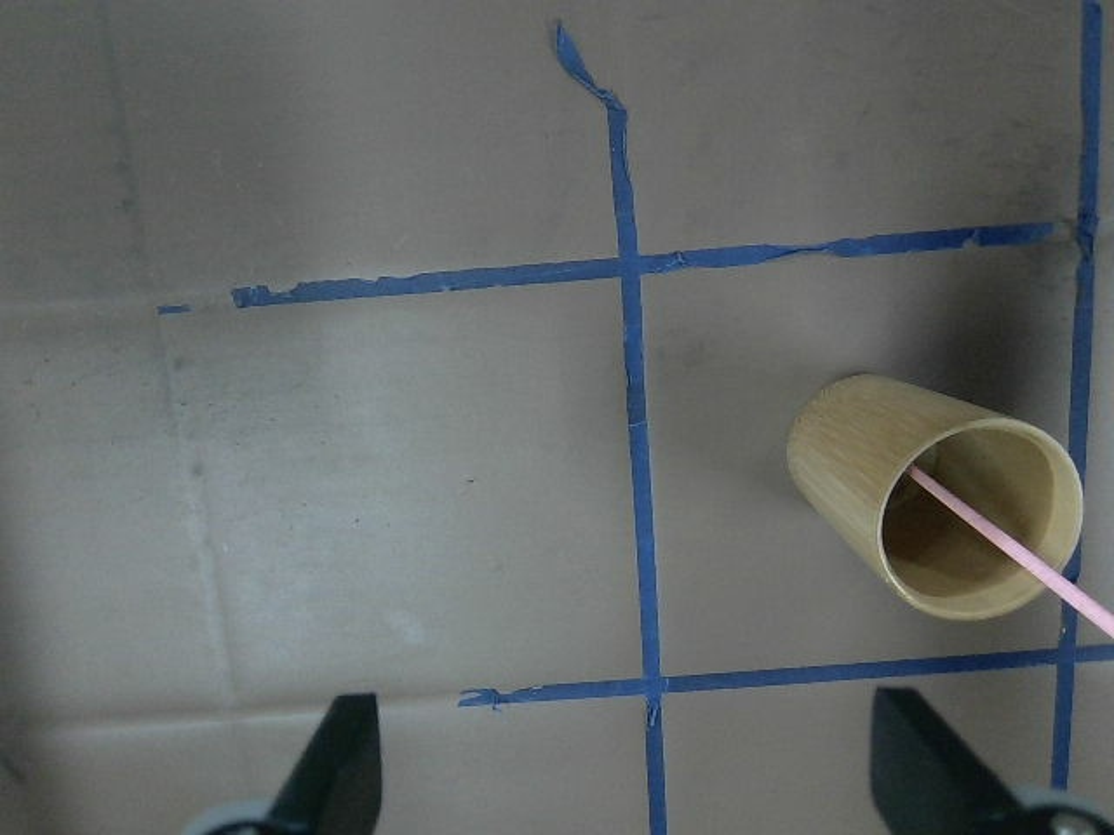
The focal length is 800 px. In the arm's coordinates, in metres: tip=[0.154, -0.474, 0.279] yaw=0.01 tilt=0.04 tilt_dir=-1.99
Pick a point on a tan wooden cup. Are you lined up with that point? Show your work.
Tan wooden cup: pixel (857, 435)
Where the gripper would land: (593, 458)
Gap right in the picture ~ 0.115 m
Gap up in the picture ~ 0.023 m
Picture right, in the arm's axes = (cos(yaw), sin(yaw)) = (cos(0.01), sin(0.01)) = (1.000, 0.010)
Picture up, in the arm's axes = (-sin(yaw), cos(yaw)) = (-0.010, 1.000)
Move = gap right * picture right + gap up * picture up = 0.115 * (1.000, 0.010) + 0.023 * (-0.010, 1.000) = (0.115, 0.024) m
Goal = tip + move = (0.154, -0.474) + (0.115, 0.024) = (0.269, -0.450) m
Length of the move = sqrt(0.115**2 + 0.024**2) = 0.117 m
Lined up (within 0.02 m)? 0.117 >= 0.02, so no
